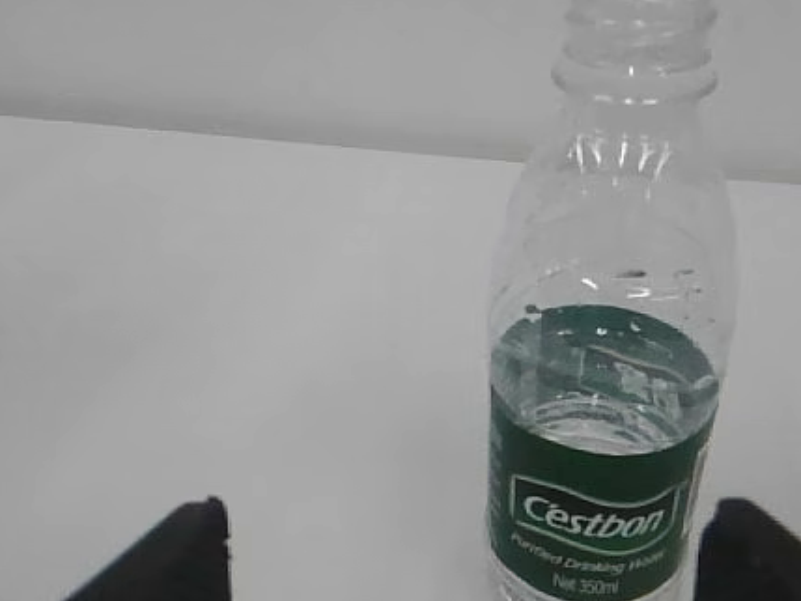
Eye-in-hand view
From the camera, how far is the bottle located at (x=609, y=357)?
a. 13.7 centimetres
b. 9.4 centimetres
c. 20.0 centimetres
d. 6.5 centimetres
c
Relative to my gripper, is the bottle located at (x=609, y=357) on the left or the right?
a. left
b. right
b
